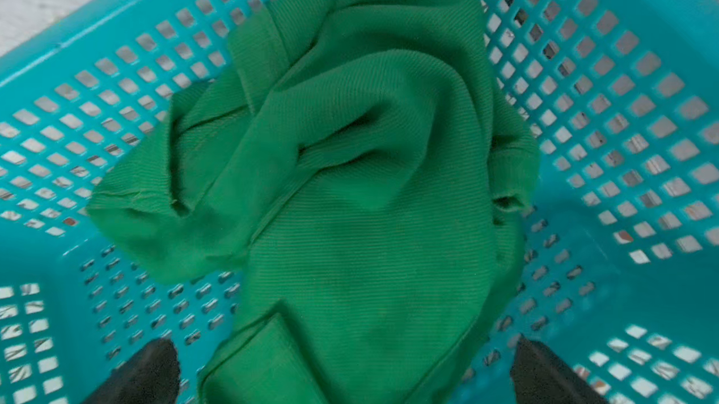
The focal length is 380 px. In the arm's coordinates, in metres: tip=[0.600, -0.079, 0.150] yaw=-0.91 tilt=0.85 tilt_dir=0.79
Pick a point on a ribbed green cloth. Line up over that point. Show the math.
Ribbed green cloth: pixel (337, 173)
Spot straight below the gripper: (370, 338)
Error right in the image ≈ -0.011 m
Error up in the image ≈ 0.066 m
Image right, in the arm's axes = (cos(yaw), sin(yaw)) = (cos(-0.91), sin(-0.91)) = (0.614, -0.790)
Image up, in the arm's axes = (-sin(yaw), cos(yaw)) = (0.790, 0.614)
Move = error right × image right + error up × image up = -0.011 × (0.614, -0.790) + 0.066 × (0.790, 0.614) = (0.045, 0.049) m
Goal = tip + move = (0.600, -0.079) + (0.045, 0.049) = (0.645, -0.030) m
Distance to move = √(0.045² + 0.049²) = 0.067 m
Lined up before the move (within 0.02 m)? 0.067 ≥ 0.02, so no
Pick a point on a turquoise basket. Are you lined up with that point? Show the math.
Turquoise basket: pixel (707, 288)
Spot straight below the gripper: (370, 338)
Error right in the image ≈ 0.134 m
Error up in the image ≈ 0.017 m
Image right, in the arm's axes = (cos(yaw), sin(yaw)) = (cos(-0.91), sin(-0.91)) = (0.614, -0.790)
Image up, in the arm's axes = (-sin(yaw), cos(yaw)) = (0.790, 0.614)
Move = error right × image right + error up × image up = 0.134 × (0.614, -0.790) + 0.017 × (0.790, 0.614) = (0.096, -0.095) m
Goal = tip + move = (0.600, -0.079) + (0.096, -0.095) = (0.696, -0.174) m
Distance to move = √(0.096² + (-0.095)²) = 0.135 m
Lined up (within 0.02 m)? 0.135 ≥ 0.02, so no
